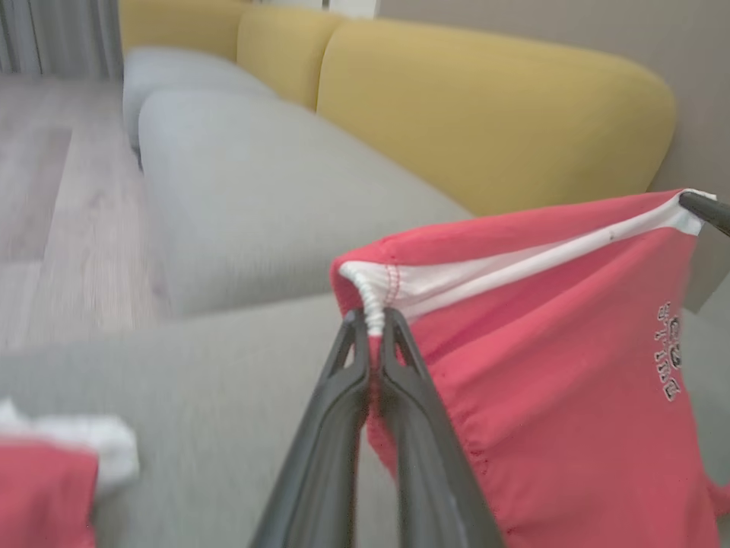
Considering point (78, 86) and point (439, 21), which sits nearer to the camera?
point (439, 21)

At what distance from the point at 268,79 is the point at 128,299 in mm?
1411

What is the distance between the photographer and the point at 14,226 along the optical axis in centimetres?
101.0

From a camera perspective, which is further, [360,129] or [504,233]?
[360,129]

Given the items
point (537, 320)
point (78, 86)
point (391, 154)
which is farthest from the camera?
point (78, 86)

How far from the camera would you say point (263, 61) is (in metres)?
1.897

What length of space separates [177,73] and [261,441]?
1.623 m

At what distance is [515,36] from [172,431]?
1.256 meters

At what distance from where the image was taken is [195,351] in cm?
27.7

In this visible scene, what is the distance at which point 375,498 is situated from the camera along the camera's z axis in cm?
20.0

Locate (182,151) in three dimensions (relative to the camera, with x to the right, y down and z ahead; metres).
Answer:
(-0.358, -0.242, 0.744)

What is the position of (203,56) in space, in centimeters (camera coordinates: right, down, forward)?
(-85.5, -115.2, 200.2)

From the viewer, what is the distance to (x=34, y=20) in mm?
2413

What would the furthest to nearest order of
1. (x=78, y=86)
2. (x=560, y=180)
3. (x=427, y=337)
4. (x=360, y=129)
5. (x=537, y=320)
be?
(x=78, y=86), (x=360, y=129), (x=560, y=180), (x=537, y=320), (x=427, y=337)

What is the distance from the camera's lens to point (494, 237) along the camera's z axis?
142 mm

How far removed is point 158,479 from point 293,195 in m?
0.481

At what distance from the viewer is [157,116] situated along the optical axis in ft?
3.191

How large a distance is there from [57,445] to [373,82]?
118.9 centimetres

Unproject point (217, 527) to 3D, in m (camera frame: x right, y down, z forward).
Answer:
(-0.072, 0.124, 0.174)

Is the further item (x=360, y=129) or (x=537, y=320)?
(x=360, y=129)

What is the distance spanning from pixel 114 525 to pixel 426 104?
39.19 inches

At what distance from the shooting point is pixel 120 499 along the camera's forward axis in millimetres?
177

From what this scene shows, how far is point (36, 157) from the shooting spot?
139.9 centimetres
